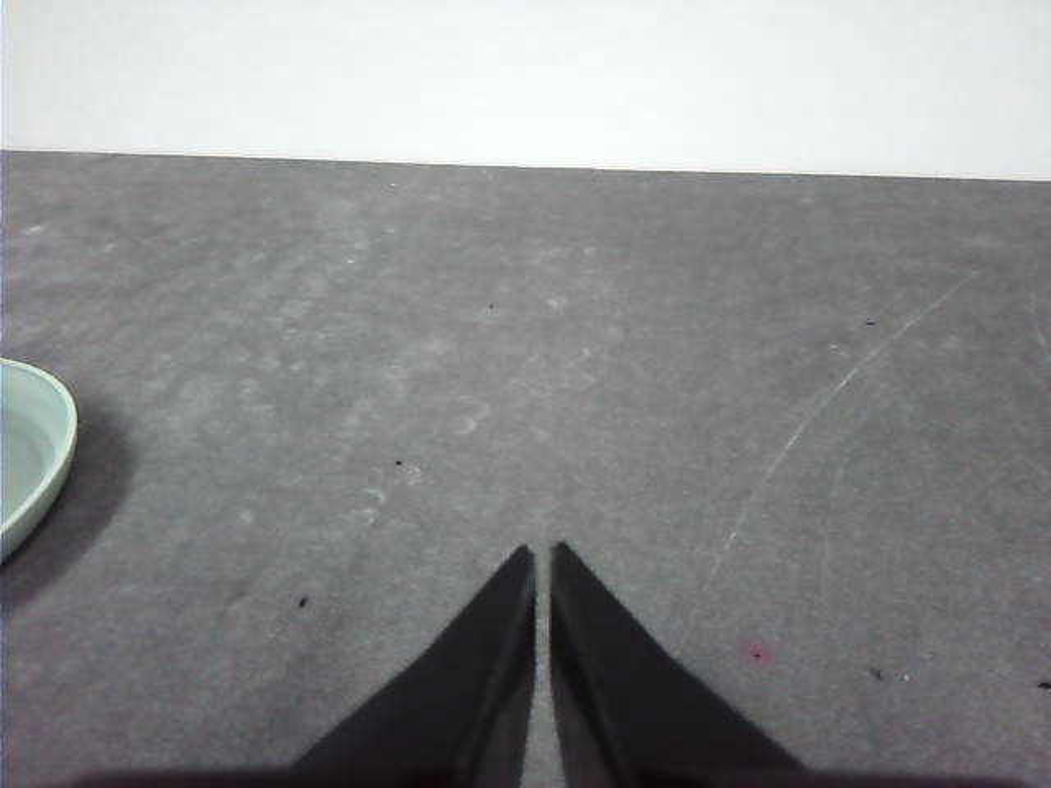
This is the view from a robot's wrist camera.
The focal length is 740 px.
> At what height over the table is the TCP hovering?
11.6 centimetres
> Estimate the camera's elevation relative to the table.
20.9 centimetres
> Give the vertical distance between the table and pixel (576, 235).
0.0 centimetres
